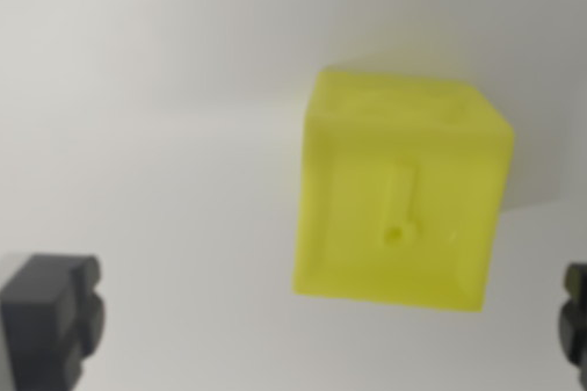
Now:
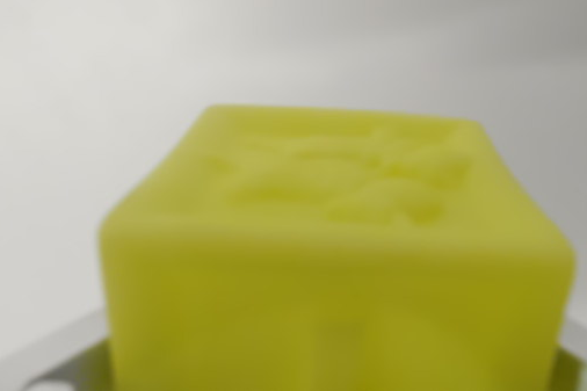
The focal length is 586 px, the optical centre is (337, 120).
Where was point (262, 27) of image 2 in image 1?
[283, 87]
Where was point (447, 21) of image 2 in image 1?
[533, 87]
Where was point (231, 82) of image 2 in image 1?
[238, 158]
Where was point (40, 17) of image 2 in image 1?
out of view
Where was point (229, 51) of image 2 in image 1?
[237, 118]
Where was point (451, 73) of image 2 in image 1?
[534, 155]
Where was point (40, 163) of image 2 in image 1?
out of view
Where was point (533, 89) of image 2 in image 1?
out of view
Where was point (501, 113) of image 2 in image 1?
out of view
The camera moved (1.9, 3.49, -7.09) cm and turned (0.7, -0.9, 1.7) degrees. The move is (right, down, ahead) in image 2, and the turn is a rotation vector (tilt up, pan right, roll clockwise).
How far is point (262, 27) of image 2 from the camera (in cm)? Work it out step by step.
Match in image 1: (283, 87)
Lens distortion: small
With the camera's turn undone = (283, 87) rotated by (-0.7, 0.9, -1.7) degrees = (291, 96)
Disparity in y = 96 − 27 = 69 px
Pixels from centre = 96 − 120 = -24 px
Depth = (focal length × move down − pixels from centre × move ahead) ÷ disparity = (586 × 3.49 − (-24) × (-7.09)) ÷ 69 = (2045.14 − 170.16) ÷ 69 = 1874.98 ÷ 69 = 27.2 cm
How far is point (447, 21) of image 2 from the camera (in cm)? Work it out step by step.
Match in image 1: (533, 87)
Lens distortion: small
With the camera's turn undone = (533, 87) rotated by (-0.7, 0.9, -1.7) degrees = (542, 88)
Disparity in x = 542 − 447 = 95 px
Pixels from centre = 542 − 337 = 205 px
Depth = (focal length × move right − pixels from centre × move ahead) ÷ disparity = (586 × 1.9 − 205 × (-7.09)) ÷ 95 = (1113.4 − (-1453.45)) ÷ 95 = 2566.85 ÷ 95 = 27.0 cm
